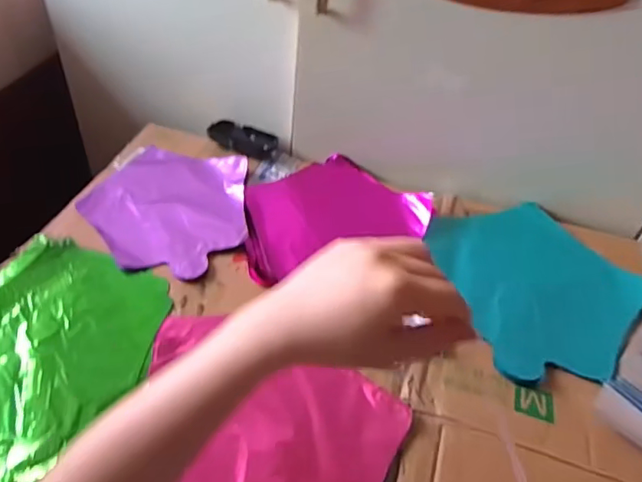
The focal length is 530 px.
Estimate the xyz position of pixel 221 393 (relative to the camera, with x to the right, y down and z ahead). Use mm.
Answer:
(-58, 85, 300)

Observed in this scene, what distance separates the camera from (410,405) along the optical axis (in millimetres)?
546

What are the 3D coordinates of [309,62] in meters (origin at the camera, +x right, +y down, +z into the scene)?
(-0.018, -0.250, 0.728)

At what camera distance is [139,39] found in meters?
0.79

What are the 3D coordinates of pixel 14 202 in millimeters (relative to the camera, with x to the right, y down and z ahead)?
(-669, -82, 1042)

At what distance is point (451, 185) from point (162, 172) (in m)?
0.41

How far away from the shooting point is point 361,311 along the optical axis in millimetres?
294

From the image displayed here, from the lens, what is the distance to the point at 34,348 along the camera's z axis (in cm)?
53.2

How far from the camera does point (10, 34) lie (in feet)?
3.18

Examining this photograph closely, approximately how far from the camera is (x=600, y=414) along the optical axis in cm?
56.3

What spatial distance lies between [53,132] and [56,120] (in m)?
0.03

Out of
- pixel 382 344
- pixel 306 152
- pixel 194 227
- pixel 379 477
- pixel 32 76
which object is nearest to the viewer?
pixel 382 344

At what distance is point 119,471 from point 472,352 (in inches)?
15.42

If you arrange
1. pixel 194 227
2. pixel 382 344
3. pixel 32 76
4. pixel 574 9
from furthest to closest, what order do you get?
pixel 32 76 → pixel 194 227 → pixel 574 9 → pixel 382 344

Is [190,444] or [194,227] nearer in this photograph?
[190,444]

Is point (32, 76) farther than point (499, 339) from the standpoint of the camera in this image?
Yes

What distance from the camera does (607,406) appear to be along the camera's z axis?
56.9 cm

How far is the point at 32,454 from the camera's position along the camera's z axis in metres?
0.46

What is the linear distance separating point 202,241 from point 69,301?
176 mm

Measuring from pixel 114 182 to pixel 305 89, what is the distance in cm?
31.1

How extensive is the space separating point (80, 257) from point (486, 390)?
0.47 metres

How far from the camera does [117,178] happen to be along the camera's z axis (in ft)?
2.43
